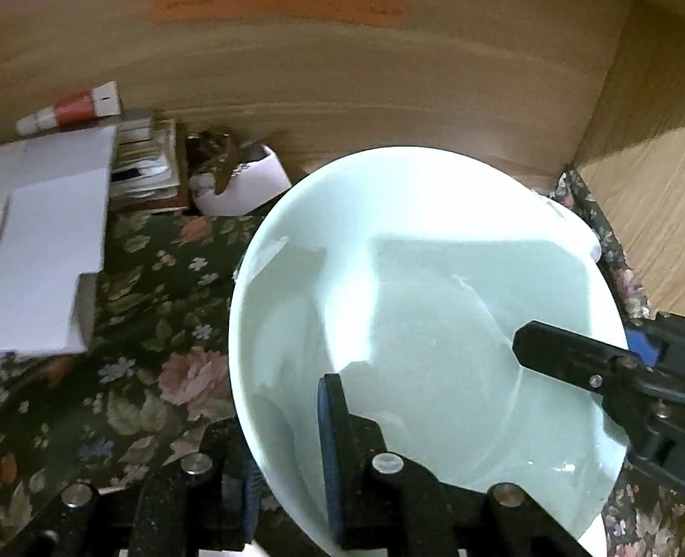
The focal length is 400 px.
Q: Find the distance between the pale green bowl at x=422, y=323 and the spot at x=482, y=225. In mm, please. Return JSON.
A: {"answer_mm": 49}
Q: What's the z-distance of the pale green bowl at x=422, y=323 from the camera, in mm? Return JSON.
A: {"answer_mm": 154}
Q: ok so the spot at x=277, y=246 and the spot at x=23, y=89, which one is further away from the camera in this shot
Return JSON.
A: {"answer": "spot at x=23, y=89"}
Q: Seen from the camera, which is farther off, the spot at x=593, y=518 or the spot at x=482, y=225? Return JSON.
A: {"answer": "spot at x=482, y=225"}
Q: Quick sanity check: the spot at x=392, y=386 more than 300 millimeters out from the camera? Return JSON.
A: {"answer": false}
